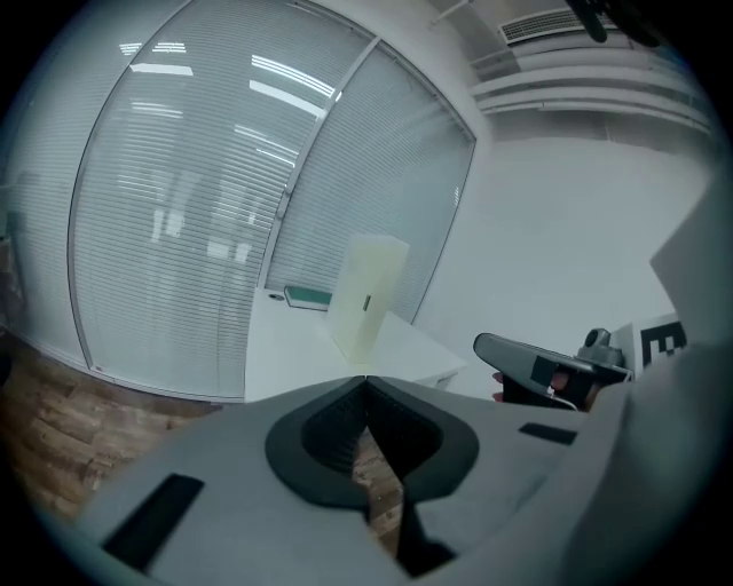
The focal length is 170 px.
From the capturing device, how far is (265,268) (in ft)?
2.29

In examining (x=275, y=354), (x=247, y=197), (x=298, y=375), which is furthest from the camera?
(x=247, y=197)

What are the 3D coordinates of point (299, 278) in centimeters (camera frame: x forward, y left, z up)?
(81.1, 33.4, 6.7)

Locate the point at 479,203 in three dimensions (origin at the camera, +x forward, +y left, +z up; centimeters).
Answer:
(106.3, -82.0, 65.9)

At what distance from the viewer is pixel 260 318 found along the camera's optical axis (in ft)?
1.54

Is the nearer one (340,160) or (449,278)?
(340,160)

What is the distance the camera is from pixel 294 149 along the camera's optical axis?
1.944ft

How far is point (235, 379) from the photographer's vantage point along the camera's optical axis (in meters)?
0.78

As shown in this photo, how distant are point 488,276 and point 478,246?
0.22 metres

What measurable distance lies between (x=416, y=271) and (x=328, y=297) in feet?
2.19

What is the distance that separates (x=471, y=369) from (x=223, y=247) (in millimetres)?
1488

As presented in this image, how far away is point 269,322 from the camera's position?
0.47m

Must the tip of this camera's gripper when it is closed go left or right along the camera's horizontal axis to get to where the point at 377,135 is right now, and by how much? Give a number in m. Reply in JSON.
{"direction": "right", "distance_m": 0.043}

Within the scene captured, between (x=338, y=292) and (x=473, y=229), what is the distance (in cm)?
110.2

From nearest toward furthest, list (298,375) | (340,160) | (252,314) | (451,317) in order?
(298,375) < (252,314) < (340,160) < (451,317)

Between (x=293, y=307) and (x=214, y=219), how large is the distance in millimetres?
505

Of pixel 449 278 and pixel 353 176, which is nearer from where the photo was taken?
pixel 353 176

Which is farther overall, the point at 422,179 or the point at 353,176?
the point at 422,179

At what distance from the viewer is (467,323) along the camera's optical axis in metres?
1.04

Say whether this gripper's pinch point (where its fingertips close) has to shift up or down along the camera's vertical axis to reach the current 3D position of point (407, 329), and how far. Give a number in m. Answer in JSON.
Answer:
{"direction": "down", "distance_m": 0.142}

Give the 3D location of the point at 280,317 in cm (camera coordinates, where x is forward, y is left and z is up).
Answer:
(52.5, 28.6, -8.3)

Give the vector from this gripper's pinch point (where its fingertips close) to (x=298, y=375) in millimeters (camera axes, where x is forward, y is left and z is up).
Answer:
(208, 149, -117)

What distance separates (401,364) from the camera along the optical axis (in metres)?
0.51

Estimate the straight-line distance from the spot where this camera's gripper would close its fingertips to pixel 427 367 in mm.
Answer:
509

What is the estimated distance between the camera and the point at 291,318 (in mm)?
548

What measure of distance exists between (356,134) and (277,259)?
2.423 feet

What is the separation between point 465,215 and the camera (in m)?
1.14
